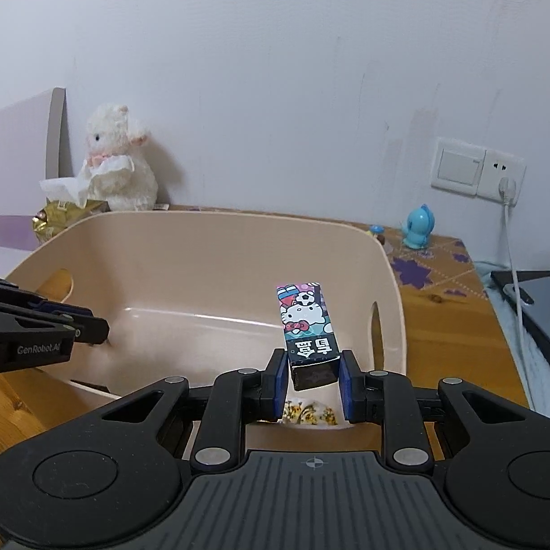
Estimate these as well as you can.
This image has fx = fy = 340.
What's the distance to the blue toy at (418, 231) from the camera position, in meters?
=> around 0.517 m
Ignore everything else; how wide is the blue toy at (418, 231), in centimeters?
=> around 4.8 cm
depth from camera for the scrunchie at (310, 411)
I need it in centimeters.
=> around 25.4 cm
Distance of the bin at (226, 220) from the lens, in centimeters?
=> around 29.9 cm
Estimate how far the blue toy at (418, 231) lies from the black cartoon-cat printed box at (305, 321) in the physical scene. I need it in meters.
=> around 0.417 m
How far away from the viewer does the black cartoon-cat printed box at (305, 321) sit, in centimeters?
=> around 14.9 cm
